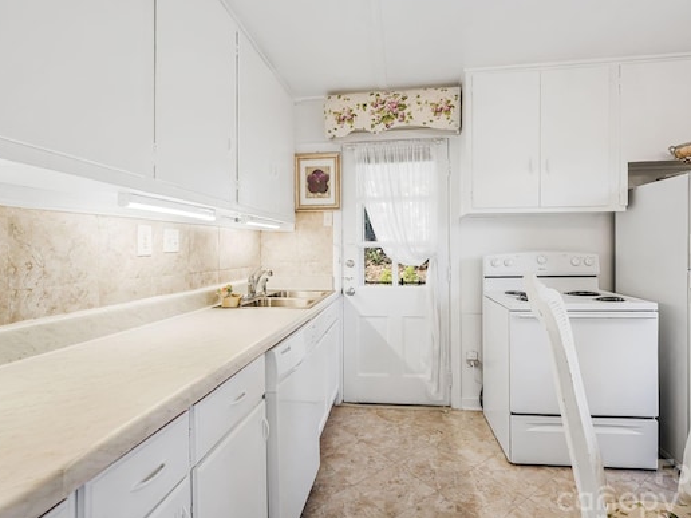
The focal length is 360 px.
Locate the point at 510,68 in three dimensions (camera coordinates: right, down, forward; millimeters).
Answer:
(1125, -1287, 2348)

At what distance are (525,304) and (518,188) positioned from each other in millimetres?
827

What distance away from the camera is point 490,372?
8.09ft

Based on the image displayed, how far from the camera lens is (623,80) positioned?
223cm

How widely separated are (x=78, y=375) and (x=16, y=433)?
0.32 m

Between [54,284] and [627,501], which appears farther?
[54,284]

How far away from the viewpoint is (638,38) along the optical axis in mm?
2008

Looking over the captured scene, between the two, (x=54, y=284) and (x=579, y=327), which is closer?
(x=54, y=284)

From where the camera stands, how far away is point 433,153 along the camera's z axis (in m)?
2.80

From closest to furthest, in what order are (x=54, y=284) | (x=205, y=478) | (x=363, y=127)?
(x=205, y=478) → (x=54, y=284) → (x=363, y=127)

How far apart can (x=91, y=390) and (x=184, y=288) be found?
3.78ft

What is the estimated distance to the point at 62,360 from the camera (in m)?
1.13

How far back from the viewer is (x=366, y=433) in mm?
2493

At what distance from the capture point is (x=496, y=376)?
234 cm

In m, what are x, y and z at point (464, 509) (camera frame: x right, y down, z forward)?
(0.58, 1.22, 1.75)

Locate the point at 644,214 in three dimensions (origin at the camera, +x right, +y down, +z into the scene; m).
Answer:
(1.92, -0.28, 2.19)

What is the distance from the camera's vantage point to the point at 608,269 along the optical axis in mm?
2588

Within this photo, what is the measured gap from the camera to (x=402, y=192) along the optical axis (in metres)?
2.85

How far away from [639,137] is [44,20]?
2.96m

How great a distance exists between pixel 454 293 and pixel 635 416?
51.3 inches

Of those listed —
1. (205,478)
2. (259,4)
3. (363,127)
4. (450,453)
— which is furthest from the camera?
(363,127)

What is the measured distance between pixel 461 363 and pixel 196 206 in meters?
2.26
